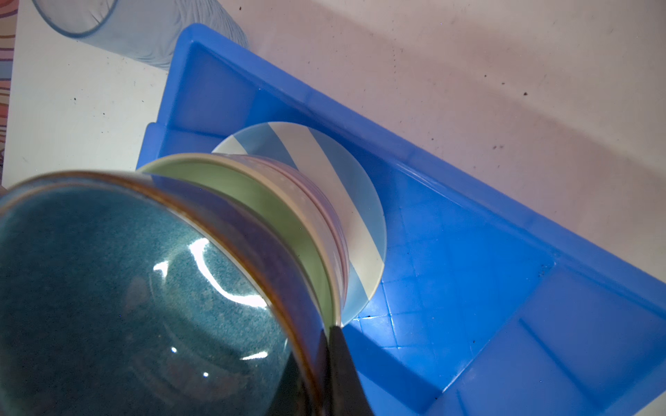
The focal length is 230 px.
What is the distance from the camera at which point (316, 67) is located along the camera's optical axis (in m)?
0.239

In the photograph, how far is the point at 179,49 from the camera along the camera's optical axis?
0.170 m

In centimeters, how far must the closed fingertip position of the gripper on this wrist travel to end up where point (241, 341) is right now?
6.0

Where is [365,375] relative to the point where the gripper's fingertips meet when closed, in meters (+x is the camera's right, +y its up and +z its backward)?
(0.056, -0.138, -0.183)

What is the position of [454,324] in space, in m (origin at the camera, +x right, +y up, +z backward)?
(0.140, -0.115, -0.242)

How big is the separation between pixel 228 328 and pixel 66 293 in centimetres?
7.2

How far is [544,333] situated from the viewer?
0.192 meters

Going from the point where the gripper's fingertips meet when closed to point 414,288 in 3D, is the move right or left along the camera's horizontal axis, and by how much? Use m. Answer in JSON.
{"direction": "right", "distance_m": 0.101}

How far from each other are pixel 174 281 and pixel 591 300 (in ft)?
0.953

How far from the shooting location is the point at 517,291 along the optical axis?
0.222 m

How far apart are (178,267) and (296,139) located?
0.129 m

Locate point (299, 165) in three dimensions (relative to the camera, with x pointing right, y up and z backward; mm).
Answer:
(-19, 35, -213)

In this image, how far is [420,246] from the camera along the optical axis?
23.8 cm

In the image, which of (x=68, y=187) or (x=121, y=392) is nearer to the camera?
(x=68, y=187)

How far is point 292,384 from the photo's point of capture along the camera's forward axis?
0.213 feet

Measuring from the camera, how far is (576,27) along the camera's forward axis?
18.5 centimetres

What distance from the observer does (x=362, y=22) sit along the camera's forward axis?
8.74 inches

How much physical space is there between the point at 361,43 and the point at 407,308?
0.259 meters

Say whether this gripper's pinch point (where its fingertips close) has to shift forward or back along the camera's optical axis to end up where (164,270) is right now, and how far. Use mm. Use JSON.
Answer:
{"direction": "forward", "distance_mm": 31}

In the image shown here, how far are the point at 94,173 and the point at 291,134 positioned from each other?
0.154 meters

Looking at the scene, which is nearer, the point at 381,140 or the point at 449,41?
the point at 381,140

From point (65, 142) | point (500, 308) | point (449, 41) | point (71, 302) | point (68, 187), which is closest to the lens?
point (68, 187)

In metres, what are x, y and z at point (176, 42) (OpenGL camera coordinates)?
(-0.104, 0.112, -0.169)

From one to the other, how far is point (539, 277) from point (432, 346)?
0.121 meters

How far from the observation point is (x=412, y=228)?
237 millimetres

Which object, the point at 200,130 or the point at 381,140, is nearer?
the point at 381,140

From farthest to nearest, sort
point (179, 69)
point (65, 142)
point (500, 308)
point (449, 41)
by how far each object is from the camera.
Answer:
point (65, 142)
point (500, 308)
point (449, 41)
point (179, 69)
